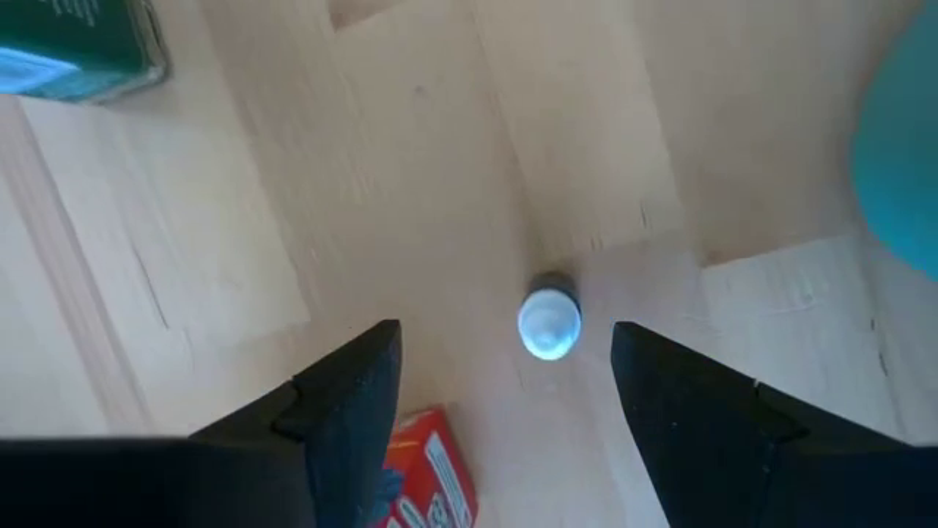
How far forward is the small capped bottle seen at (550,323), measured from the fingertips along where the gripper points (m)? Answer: 0.022 m
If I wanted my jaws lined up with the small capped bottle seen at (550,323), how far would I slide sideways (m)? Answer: 0.013 m right
